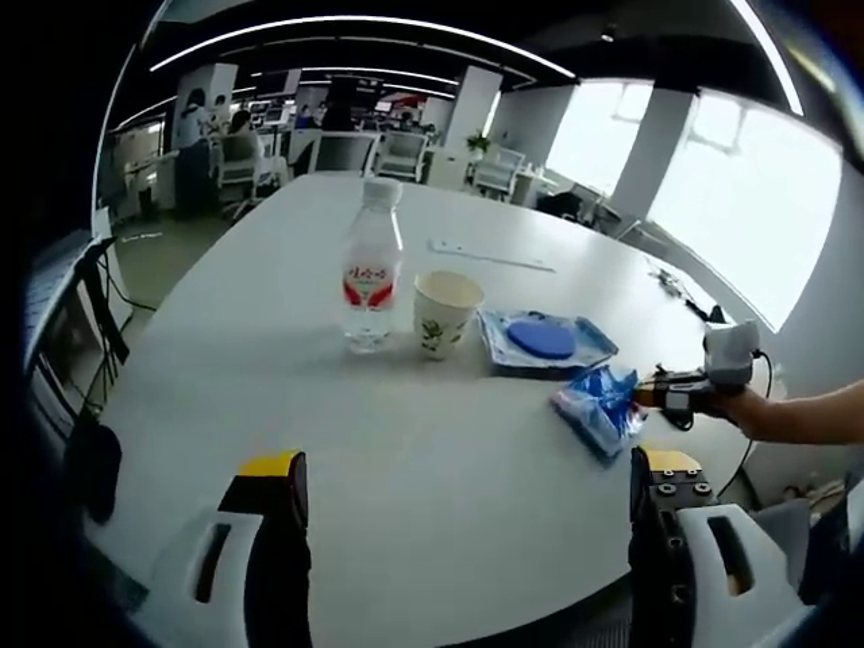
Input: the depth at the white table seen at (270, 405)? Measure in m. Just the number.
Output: 0.213
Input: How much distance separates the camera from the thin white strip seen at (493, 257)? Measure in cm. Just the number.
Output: 58.9
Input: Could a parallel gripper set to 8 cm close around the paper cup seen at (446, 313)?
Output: Yes.
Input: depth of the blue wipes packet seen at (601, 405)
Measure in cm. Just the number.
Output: 28.7
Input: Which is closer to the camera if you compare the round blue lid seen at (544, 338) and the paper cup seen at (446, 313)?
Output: paper cup
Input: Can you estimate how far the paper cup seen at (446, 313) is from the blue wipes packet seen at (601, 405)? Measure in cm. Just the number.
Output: 20.0
